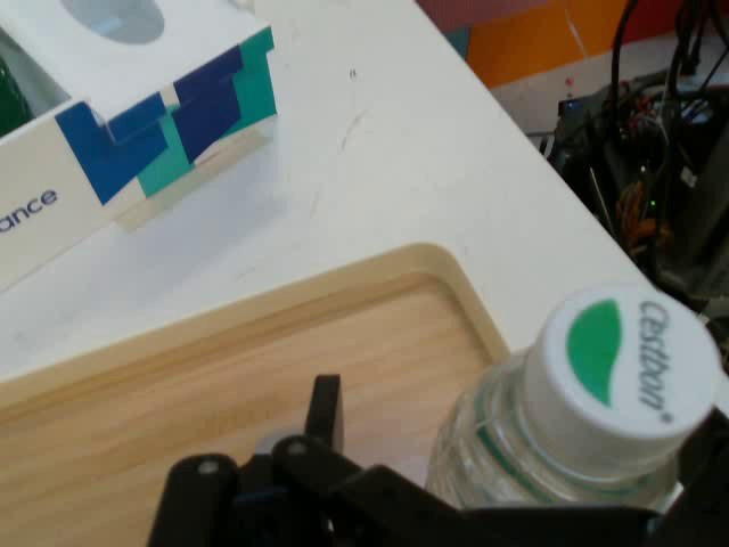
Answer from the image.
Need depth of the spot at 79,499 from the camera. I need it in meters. The depth is 0.306 meters.
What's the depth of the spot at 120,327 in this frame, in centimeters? Roughly 35.0 centimeters.
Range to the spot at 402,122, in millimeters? 420 millimeters.
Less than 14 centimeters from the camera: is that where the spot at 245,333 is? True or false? false
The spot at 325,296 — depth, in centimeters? About 35.6 centimeters from the camera.
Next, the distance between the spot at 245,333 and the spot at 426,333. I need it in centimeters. Somewhere around 9.1 centimeters.
